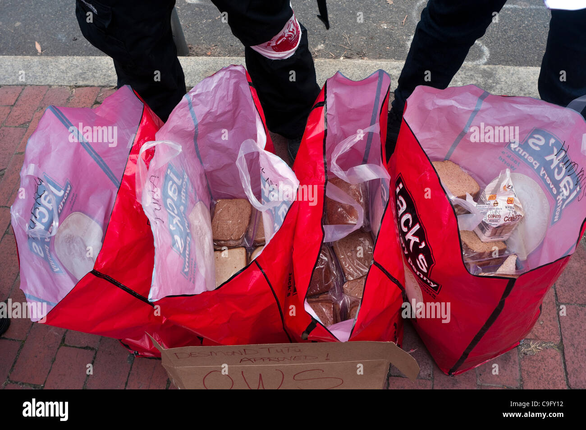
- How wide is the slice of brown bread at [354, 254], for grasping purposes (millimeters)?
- 102 mm
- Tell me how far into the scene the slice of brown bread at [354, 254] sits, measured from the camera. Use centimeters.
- 111.7 cm
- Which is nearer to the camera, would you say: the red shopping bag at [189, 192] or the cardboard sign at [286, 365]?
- the cardboard sign
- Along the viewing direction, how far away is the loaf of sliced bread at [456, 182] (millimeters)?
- 1094 mm
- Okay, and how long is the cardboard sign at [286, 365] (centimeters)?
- 43.0 cm
